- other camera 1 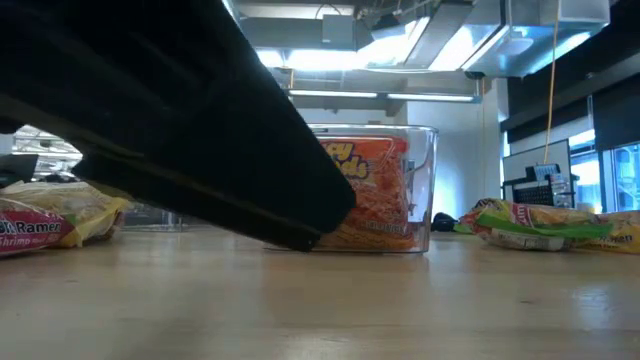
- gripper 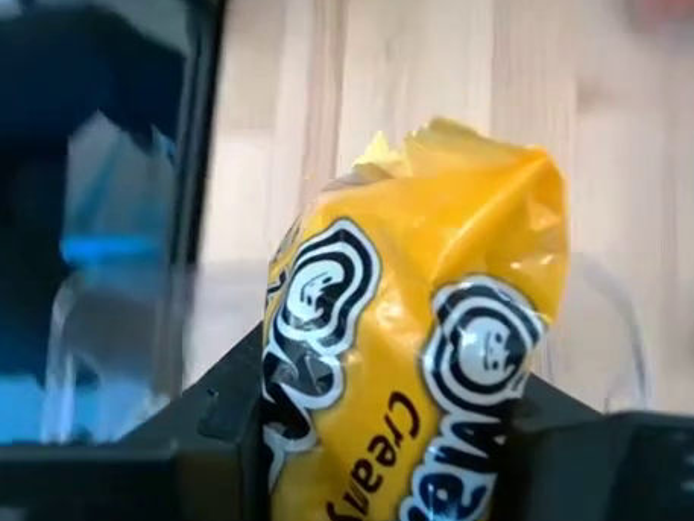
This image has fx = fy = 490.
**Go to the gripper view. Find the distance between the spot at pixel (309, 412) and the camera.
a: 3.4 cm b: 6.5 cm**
b

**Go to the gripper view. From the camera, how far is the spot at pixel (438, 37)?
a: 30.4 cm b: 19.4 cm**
a

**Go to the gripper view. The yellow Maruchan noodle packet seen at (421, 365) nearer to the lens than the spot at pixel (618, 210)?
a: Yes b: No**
a

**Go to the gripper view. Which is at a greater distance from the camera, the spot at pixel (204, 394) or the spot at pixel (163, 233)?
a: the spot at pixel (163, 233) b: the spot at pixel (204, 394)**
a

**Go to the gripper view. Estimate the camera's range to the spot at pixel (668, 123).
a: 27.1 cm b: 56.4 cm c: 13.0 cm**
a

